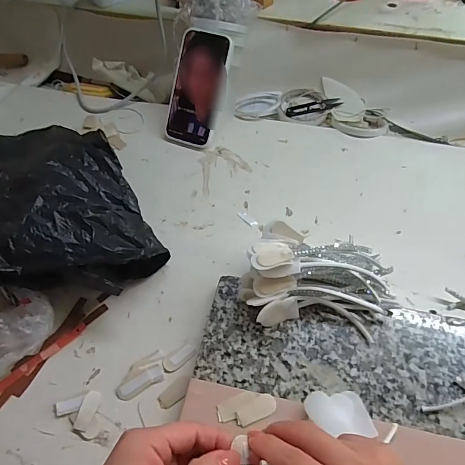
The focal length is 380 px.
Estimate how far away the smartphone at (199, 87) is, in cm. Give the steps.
Opposite edges: (210, 32), (187, 145)
True size across the line of sight ≈ 17.8 cm
Size in pixels = √((210 − 187)² + (145 − 32)²) = 115 px
Depth = focal length × true size / size in pixels = 380 × 17.8 / 115 = 58.8 cm
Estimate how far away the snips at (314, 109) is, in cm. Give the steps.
Opposite edges: (285, 113), (343, 102)
True size across the line of sight ≈ 10.4 cm
Size in pixels = √((343 − 285)² + (113 − 102)²) = 59 px
Depth = focal length × true size / size in pixels = 380 × 10.4 / 59 = 67.0 cm
